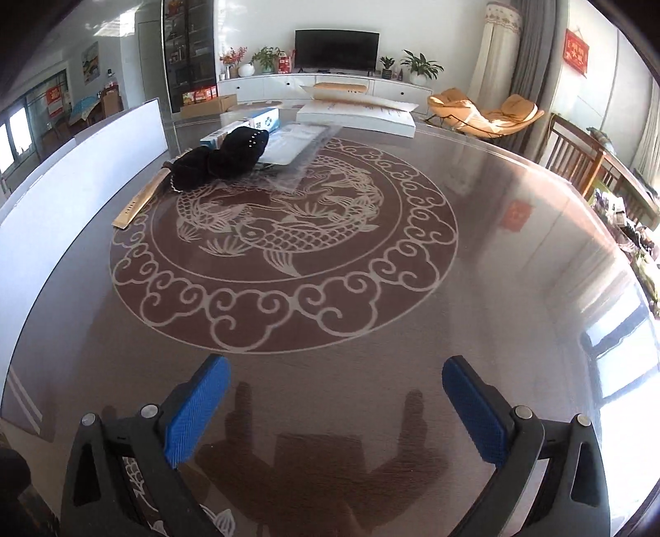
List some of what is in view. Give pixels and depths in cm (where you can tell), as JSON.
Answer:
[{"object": "clear plastic bag", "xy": [297, 145]}, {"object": "gold tube", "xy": [138, 203], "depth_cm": 20.7}, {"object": "box", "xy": [83, 165]}]

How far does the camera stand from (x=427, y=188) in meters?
0.254

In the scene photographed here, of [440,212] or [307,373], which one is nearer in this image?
[307,373]

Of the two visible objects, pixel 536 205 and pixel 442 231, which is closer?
pixel 442 231

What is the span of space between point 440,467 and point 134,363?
0.610ft

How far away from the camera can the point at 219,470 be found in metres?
0.090

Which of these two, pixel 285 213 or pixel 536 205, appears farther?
pixel 536 205

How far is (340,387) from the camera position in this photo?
0.124 metres

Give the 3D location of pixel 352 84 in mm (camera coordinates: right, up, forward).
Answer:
(184, 2017, 1985)

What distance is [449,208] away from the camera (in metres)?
0.233

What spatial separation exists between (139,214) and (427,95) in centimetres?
278.8

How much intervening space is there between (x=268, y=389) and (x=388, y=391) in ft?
0.204

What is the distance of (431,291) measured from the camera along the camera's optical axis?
0.165 meters

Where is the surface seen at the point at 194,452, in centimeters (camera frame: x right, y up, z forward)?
(-7.1, -8.6, 9.4)

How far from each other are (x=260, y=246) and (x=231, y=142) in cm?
13.4

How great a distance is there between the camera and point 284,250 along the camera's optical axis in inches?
7.12

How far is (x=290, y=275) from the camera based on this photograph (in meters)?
0.167

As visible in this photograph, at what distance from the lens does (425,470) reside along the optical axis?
0.096 m
